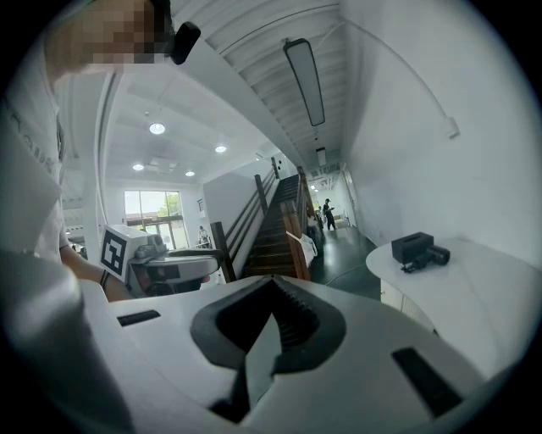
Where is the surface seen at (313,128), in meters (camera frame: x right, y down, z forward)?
(0.795, -1.670, 2.158)

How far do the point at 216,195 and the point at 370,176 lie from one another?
9.228ft

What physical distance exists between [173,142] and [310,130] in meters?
6.11

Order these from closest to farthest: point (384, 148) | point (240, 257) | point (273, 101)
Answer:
point (384, 148), point (273, 101), point (240, 257)

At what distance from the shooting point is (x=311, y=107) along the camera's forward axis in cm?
117.7

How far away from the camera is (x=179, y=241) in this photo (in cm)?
698.7

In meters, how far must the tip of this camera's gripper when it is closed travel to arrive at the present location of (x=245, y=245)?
2.81

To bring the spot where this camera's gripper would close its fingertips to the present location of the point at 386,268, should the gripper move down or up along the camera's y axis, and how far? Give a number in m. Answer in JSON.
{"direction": "down", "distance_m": 0.218}

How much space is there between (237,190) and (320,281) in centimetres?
269.4

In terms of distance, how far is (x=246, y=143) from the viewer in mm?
6394

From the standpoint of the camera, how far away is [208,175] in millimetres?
7500

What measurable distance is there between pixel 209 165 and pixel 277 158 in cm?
417.1

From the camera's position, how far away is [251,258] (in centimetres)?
259.7

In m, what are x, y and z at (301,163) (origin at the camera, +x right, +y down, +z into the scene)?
(0.855, -1.505, 3.576)

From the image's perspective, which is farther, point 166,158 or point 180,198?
point 180,198

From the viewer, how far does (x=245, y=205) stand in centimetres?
324.0

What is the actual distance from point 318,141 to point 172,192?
9.09 meters

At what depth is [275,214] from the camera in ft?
12.46

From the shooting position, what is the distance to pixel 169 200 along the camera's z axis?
23.108ft

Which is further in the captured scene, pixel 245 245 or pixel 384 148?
pixel 245 245

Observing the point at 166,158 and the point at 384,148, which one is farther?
the point at 166,158

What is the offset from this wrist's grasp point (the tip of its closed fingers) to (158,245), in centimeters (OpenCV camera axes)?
(-19.9, 0.3, 7.6)

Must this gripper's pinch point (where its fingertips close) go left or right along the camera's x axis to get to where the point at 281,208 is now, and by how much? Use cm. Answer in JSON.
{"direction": "right", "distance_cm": 11.5}

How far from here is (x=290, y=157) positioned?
9.408 feet

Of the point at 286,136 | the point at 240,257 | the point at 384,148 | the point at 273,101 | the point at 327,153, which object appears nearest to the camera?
the point at 384,148

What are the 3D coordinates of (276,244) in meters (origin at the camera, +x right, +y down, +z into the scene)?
(0.077, 0.640, 2.651)

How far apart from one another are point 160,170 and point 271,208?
6.75m
